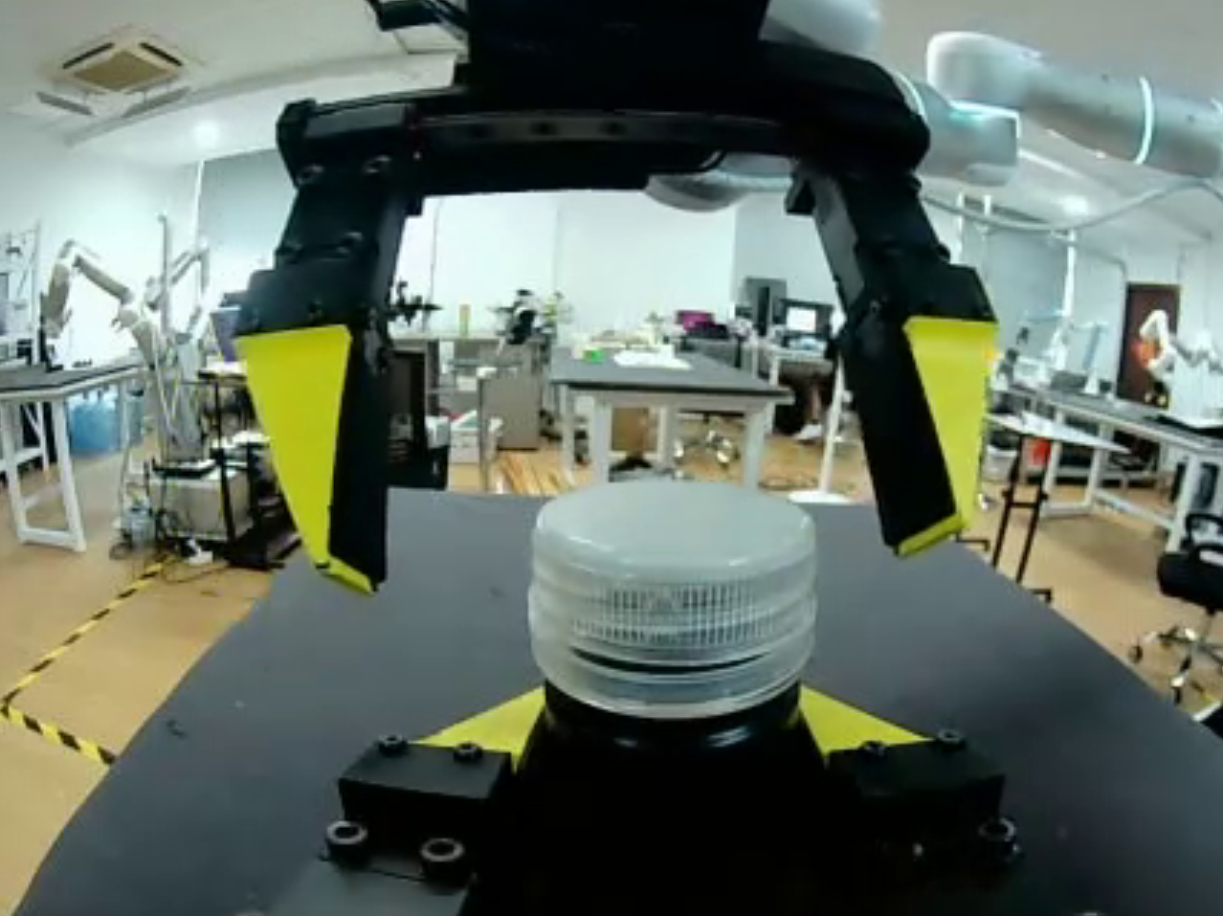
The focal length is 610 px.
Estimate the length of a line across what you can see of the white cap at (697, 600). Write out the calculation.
Actual size ≈ 3.9 cm
Edges: (529, 600), (816, 600)
Size in the image = 816 - 529 = 287 px
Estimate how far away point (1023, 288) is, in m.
4.113
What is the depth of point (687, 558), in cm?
7.1
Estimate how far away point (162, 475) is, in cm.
204.5
